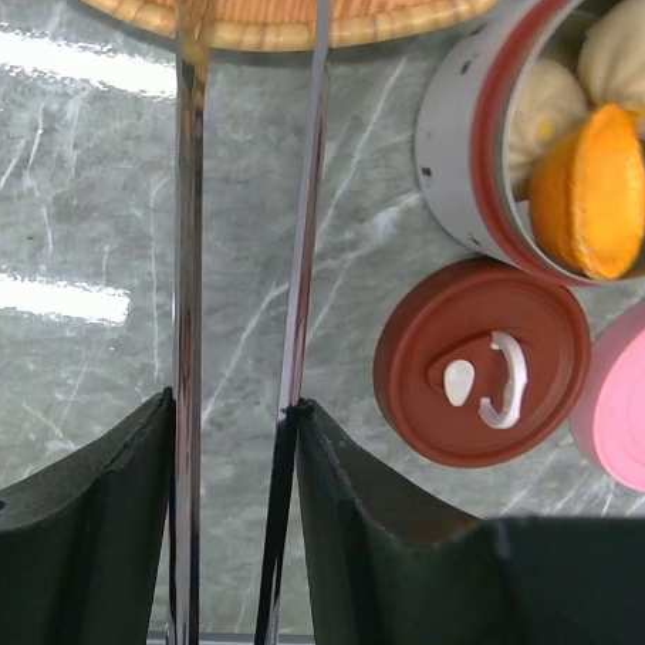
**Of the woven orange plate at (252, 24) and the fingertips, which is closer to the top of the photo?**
The woven orange plate at (252, 24) is nearer the top of the photo than the fingertips.

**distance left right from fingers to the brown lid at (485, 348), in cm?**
Looks like 12.0 centimeters right.

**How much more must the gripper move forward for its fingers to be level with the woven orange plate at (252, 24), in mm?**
151 millimeters forward.

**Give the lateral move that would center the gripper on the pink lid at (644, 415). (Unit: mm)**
That's 224 millimeters right.

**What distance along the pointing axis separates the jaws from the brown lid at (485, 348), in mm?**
About 97 millimeters, forward only.

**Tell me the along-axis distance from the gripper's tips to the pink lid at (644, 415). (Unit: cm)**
Around 8.8 centimeters to go.

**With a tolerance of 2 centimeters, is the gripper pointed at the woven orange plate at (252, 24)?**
Nope

